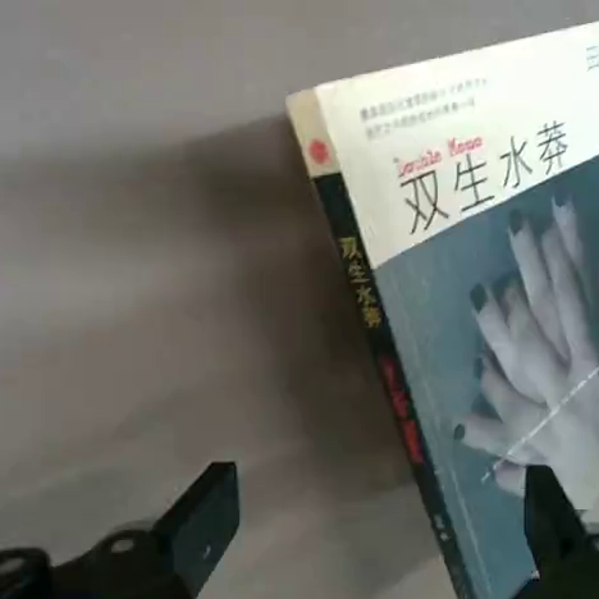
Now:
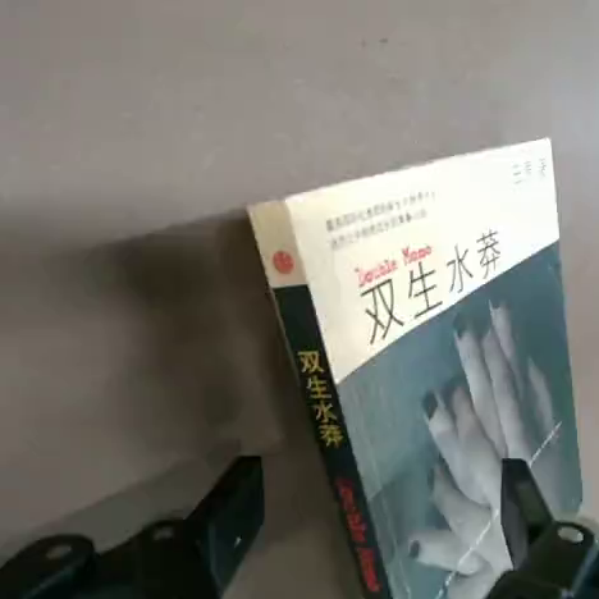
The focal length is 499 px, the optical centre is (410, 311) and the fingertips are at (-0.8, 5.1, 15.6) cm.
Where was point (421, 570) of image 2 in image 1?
[467, 451]
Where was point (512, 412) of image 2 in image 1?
[576, 313]
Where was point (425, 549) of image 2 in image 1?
[471, 433]
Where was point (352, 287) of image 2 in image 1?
[391, 177]
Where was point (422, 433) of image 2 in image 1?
[469, 324]
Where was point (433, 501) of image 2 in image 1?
[480, 390]
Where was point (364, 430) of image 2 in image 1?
[404, 314]
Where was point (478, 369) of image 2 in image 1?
[535, 266]
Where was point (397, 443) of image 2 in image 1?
[441, 331]
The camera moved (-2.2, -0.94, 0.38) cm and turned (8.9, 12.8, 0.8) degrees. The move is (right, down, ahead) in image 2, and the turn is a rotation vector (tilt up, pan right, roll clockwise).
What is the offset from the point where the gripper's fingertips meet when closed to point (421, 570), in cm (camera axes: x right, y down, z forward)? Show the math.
Same point in image 1: (467, 451)
Lens distortion: small
Corrected for the turn = (467, 451) rotated by (-8.9, -12.8, -0.8) degrees = (358, 539)
Disparity in x = 358 − 421 = -63 px
Pixels from centre = 358 − 410 = -52 px
Depth = (focal length × move right − pixels from centre × move ahead) / disparity = (499 × (-2.2) − (-52) × 0.38) / (-63) = (-1097.8 − (-19.76)) / (-63) = -1078.04 / (-63) = 17.1 cm
Right of the camera = (x − centre x) × depth / focal length = (421 − 410) × 17.1 / 499 = 0.4 cm
Down from the camera = (y − centre y) × depth / focal length = (570 − 311) × 17.1 / 499 = 8.9 cm
From the fingertips = (right, down, depth) − fingertips = (0.4, 8.9, 17.1) − (-0.8, 5.1, 15.6) = (1.2, 3.8, 1.5) cm
Between the fingers? no
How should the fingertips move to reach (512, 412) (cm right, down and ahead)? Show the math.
Same point in image 1: (576, 313)
Lens distortion: small
Corrected for the turn = (576, 313) rotated by (-8.9, -12.8, -0.8) degrees = (461, 388)
Disparity in x = 461 − 512 = -51 px
Pixels from centre = 461 − 410 = 51 px
Depth = (focal length × move right − pixels from centre × move ahead) / disparity = (499 × (-2.2) − 51 × 0.38) / (-51) = (-1097.8 − 19.38) / (-51) = -1117.18 / (-51) = 21.9 cm
Right of the camera = (x − centre x) × depth / focal length = (512 − 410) × 21.9 / 499 = 4.5 cm
Down from the camera = (y − centre y) × depth / focal length = (412 − 311) × 21.9 / 499 = 4.4 cm
From the fingertips = (right, down, depth) − fingertips = (4.5, 4.4, 21.9) − (-0.8, 5.1, 15.6) = (5.3, -0.7, 6.3) cm
Between the fingers? no
